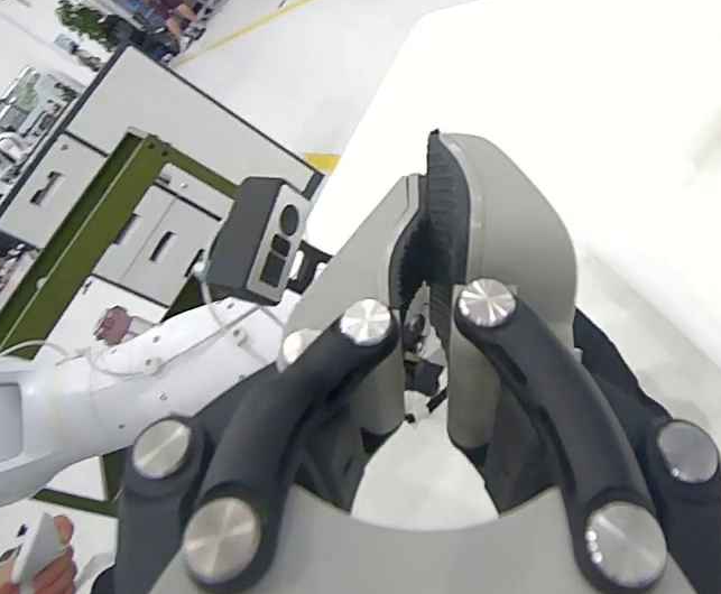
Q1. depth of the spot at (537, 286)
(in cm)
A1. 10 cm

Q2. How do the spot at (74, 42) and the spot at (324, 485) compare, which is closer to the camera?
A2. The spot at (324, 485)

Q3. The spot at (104, 179) is further than the spot at (261, 488) by how much in cm?
A3. 115 cm

Q4. Compute the norm of the vector from the spot at (324, 485) to the spot at (104, 179). (in cm)
A4. 130 cm

Q5. The spot at (469, 204) is less than 6 cm from camera, true?
A5. No

Q6. the depth at the spot at (566, 425) in cm?
A6. 7 cm

